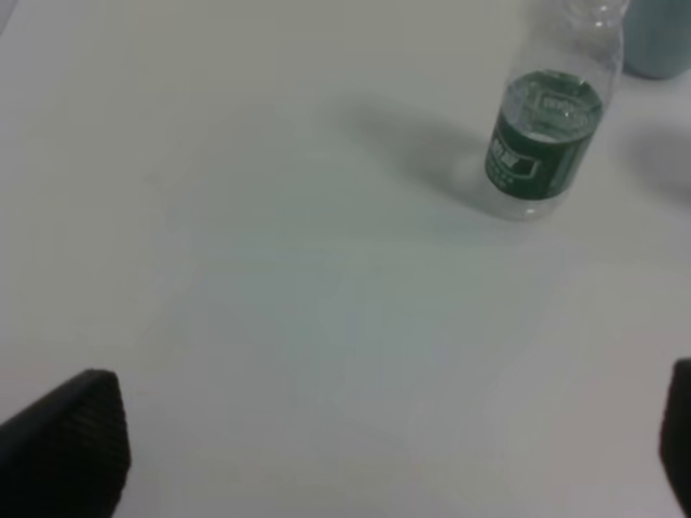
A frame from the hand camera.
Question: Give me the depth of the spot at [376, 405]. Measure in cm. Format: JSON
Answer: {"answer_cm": 34.2}

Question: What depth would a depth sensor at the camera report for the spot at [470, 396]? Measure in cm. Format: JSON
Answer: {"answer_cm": 34.8}

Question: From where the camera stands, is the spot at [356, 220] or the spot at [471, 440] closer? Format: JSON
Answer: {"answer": "spot at [471, 440]"}

